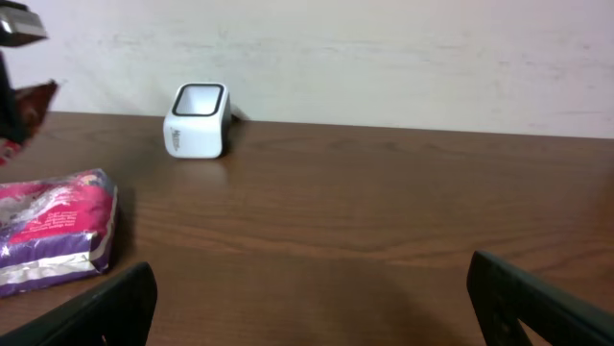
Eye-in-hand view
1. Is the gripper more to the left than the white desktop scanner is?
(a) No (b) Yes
a
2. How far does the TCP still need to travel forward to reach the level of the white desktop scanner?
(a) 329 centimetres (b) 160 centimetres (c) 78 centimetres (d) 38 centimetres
d
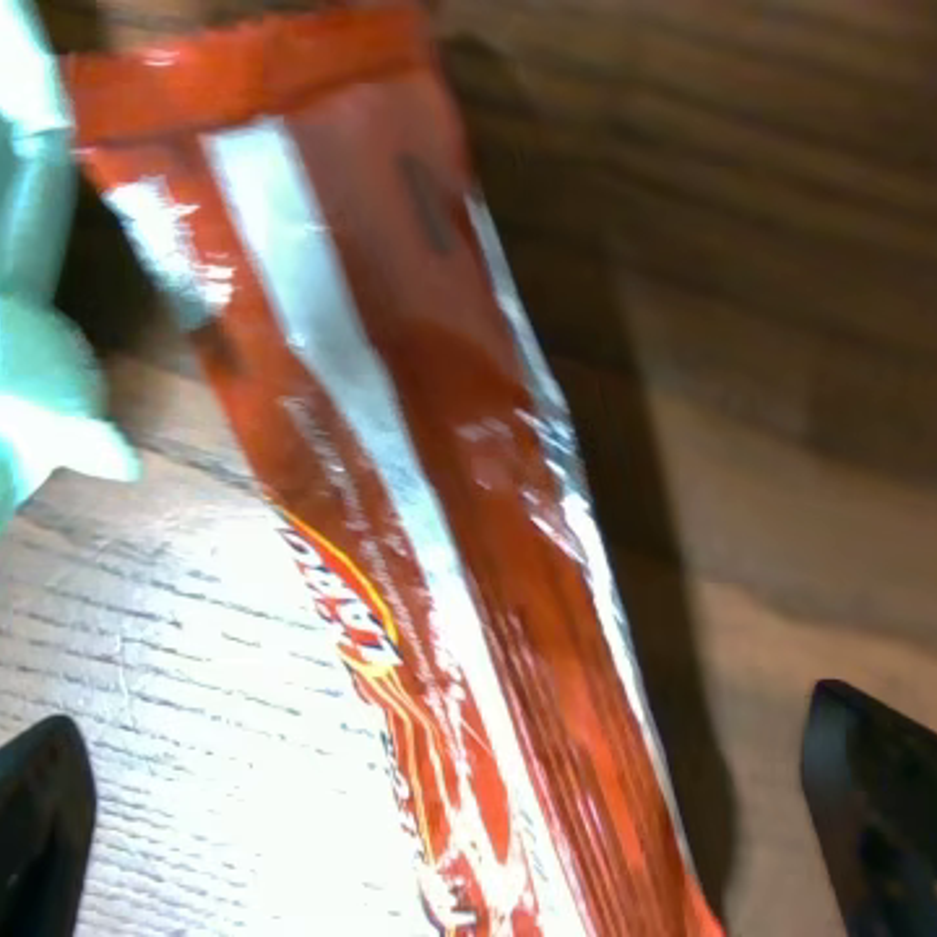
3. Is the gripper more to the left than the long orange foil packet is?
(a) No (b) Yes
a
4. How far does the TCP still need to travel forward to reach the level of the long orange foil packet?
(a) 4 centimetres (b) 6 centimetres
a
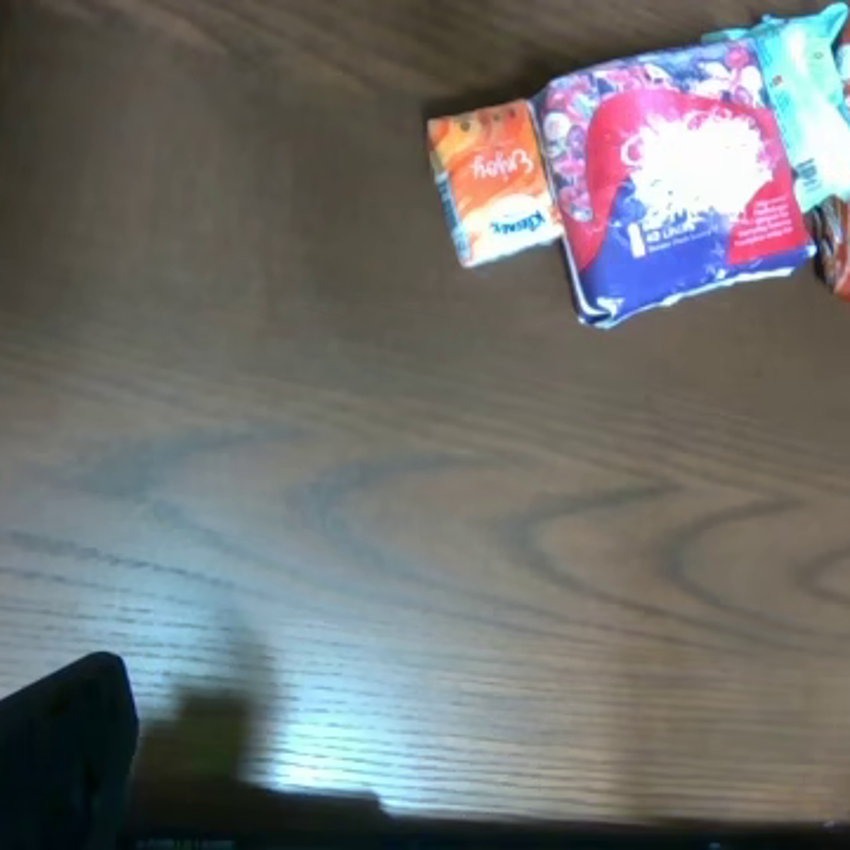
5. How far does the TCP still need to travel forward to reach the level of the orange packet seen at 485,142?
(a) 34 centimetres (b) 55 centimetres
a
